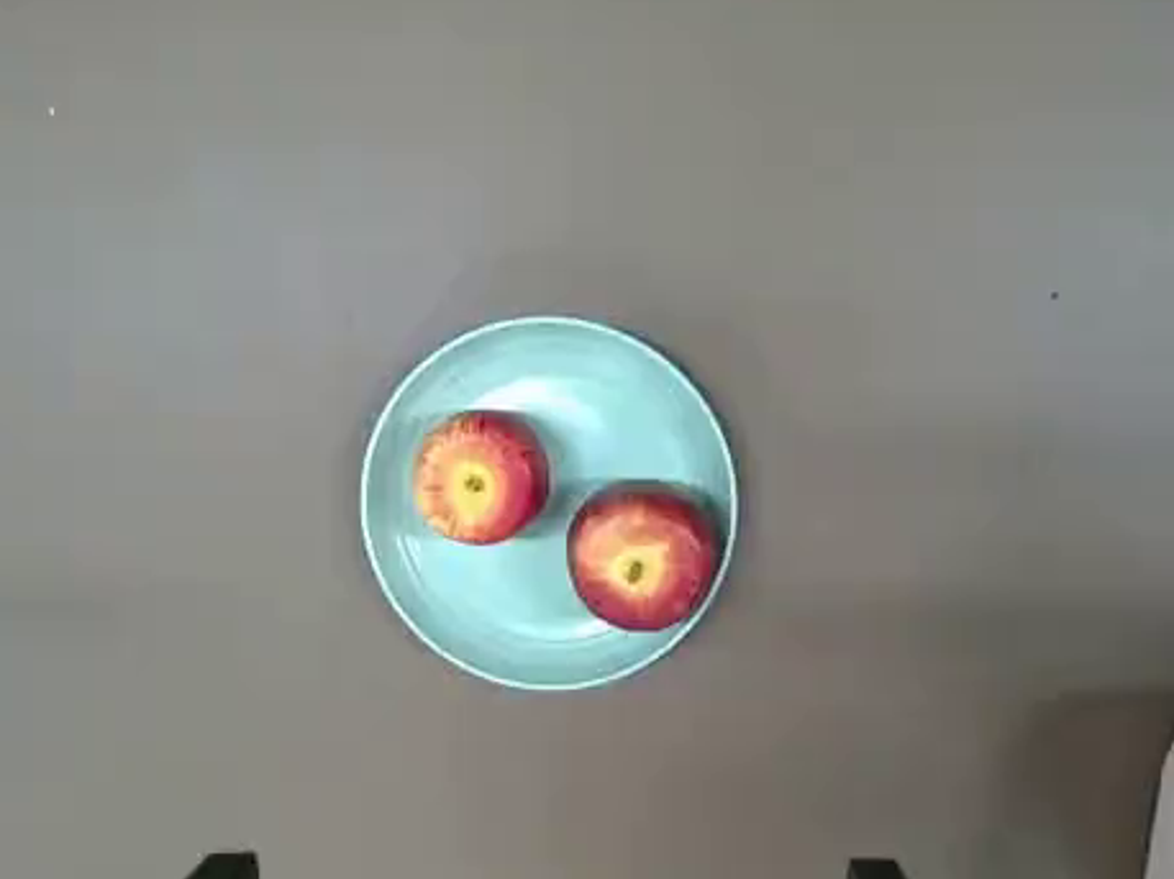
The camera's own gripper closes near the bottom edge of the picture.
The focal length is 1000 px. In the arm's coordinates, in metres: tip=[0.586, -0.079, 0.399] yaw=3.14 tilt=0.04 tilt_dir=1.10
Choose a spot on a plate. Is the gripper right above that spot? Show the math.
Plate: pixel (549, 636)
Where the gripper would land: (619, 542)
Offset right in the picture ≈ -0.041 m
Offset up in the picture ≈ -0.062 m
Picture right, in the arm's axes = (cos(yaw), sin(yaw)) = (cos(3.14), sin(3.14)) = (-1.000, 0.002)
Picture up, in the arm's axes = (-sin(yaw), cos(yaw)) = (-0.002, -1.000)
Move = offset right × picture right + offset up × picture up = -0.041 × (-1.000, 0.002) + (-0.062) × (-0.002, -1.000) = (0.041, 0.062) m
Target = tip + move = (0.586, -0.079) + (0.041, 0.062) = (0.627, -0.017) m
Distance to move = √(0.041² + 0.062²) = 0.074 m
Lined up (within 0.02 m)? 0.074 ≥ 0.02, so no
